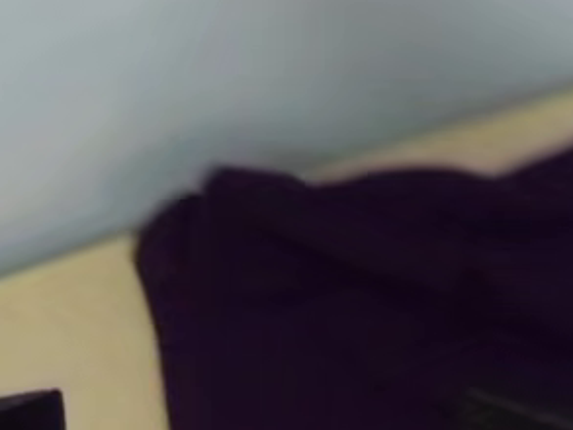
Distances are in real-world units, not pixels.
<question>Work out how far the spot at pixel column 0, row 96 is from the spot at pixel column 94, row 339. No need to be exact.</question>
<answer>0.11 meters.</answer>
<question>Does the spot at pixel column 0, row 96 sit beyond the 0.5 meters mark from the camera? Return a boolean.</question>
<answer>False</answer>
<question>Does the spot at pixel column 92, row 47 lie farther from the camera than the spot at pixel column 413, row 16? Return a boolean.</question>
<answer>False</answer>
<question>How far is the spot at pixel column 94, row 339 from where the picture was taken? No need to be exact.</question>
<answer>0.28 meters.</answer>
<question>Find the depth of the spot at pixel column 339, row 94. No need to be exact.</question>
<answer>0.32 meters.</answer>
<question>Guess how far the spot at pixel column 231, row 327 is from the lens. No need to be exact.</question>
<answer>0.28 meters.</answer>
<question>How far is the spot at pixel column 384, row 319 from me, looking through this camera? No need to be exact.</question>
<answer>0.27 meters.</answer>
